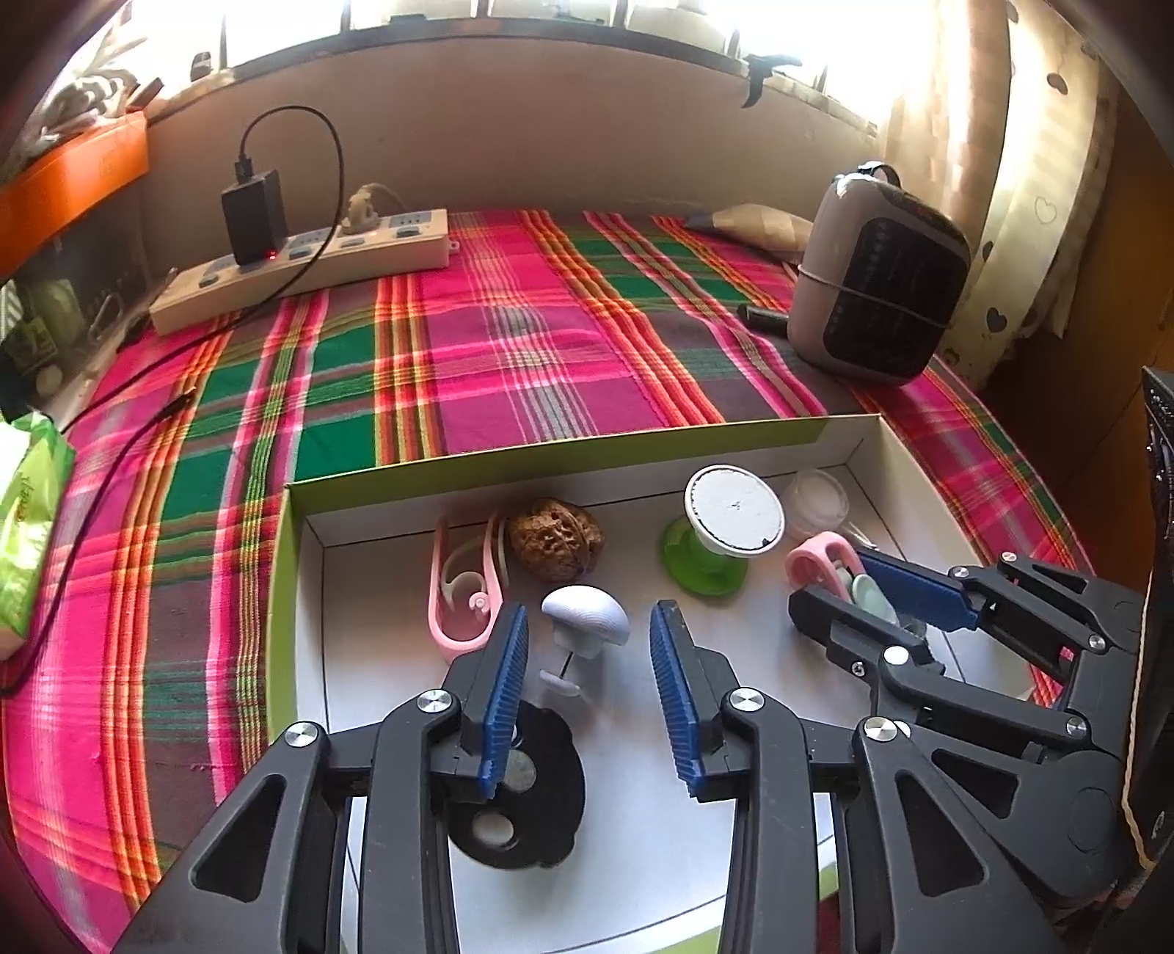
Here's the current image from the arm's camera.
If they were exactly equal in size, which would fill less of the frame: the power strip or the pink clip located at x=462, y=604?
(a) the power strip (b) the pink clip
a
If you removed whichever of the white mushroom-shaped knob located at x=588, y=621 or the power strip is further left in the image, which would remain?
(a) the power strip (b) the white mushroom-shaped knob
b
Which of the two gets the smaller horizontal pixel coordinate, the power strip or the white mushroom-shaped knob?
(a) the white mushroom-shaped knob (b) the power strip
b
